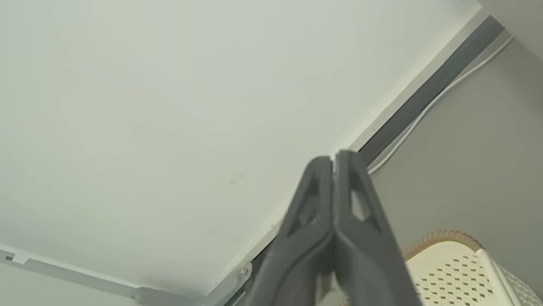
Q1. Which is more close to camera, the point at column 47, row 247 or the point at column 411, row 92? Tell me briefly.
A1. That would be the point at column 411, row 92.

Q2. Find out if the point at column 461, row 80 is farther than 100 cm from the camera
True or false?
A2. False.

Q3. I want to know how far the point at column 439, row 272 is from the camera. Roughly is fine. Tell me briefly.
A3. Roughly 52 cm from the viewpoint.

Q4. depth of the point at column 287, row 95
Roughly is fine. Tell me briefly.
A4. 81 cm or so.

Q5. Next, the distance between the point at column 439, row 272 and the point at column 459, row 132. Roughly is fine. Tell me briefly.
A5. Estimated: 30 cm.

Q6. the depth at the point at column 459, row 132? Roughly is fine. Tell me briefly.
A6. 73 cm or so.

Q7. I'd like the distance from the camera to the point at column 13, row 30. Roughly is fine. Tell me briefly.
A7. Approximately 70 cm.

